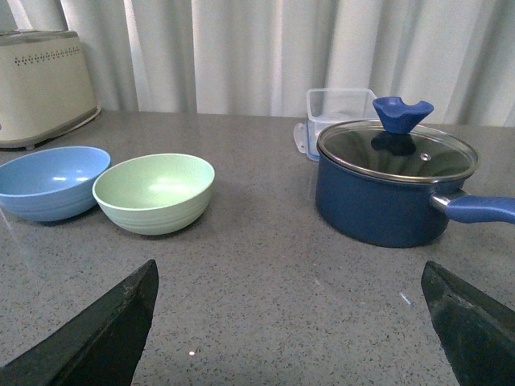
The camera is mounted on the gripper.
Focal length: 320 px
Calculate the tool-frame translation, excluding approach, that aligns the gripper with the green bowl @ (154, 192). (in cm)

left: 14.5cm, down: 13.8cm

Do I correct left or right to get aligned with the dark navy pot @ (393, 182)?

right

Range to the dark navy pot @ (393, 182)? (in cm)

30.1cm

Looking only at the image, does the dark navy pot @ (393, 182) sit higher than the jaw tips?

yes

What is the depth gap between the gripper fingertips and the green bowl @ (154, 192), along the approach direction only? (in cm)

29.4cm

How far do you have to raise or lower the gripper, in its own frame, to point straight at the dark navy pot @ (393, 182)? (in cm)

down: 6.9cm

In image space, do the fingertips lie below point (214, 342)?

no

